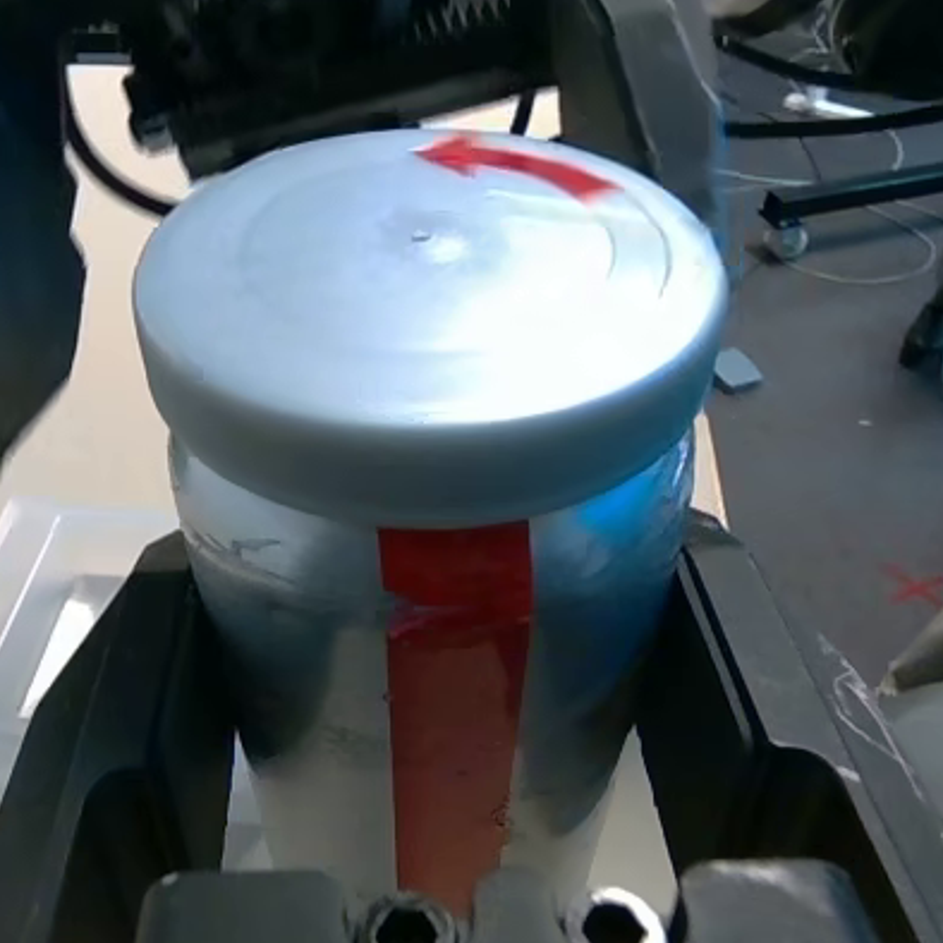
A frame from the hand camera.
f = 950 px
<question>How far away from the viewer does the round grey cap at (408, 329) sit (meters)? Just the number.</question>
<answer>0.078</answer>
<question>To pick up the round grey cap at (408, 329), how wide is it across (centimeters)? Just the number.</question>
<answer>4.9</answer>
